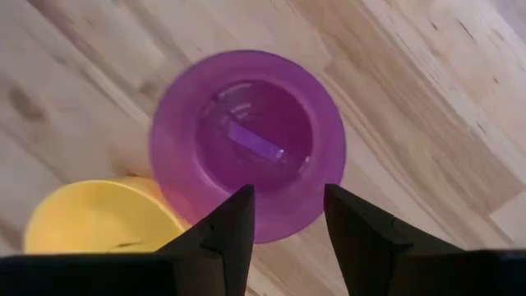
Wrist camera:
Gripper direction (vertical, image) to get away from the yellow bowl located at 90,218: up.
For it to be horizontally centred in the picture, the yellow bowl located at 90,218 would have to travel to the right.
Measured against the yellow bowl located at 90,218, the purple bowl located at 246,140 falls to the right in the image.
